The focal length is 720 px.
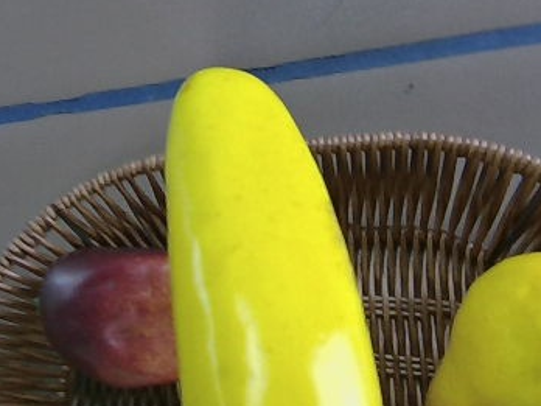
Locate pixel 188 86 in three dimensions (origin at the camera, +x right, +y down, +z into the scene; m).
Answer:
(-0.019, -0.028, 0.169)

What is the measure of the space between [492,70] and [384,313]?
0.124 m

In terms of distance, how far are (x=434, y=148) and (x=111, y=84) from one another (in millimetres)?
174

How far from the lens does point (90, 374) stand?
0.295 m

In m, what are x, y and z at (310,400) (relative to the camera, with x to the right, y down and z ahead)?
(0.006, 0.031, 0.117)

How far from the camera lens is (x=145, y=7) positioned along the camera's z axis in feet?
1.240

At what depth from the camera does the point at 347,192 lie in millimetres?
318

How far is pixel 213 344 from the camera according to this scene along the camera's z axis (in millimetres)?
124

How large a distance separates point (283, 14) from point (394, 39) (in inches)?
2.25

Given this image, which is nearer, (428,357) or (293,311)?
(293,311)

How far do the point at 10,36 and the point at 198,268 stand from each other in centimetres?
30.6

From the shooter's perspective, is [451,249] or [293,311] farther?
[451,249]

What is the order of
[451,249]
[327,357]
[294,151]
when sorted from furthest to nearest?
[451,249] → [294,151] → [327,357]

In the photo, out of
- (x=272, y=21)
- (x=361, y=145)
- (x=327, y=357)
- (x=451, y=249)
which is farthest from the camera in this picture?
(x=272, y=21)

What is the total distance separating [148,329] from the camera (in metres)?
0.285

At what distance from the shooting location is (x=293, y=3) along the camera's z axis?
0.364 m

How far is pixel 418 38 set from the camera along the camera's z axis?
1.150 feet

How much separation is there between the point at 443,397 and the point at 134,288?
0.413 feet

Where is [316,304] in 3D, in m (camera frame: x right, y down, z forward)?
(0.008, 0.017, 0.126)

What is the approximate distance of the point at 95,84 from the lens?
375 mm

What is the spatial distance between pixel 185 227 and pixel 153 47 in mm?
252

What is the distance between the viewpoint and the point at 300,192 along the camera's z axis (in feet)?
0.471

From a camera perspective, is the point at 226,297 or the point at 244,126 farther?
the point at 244,126
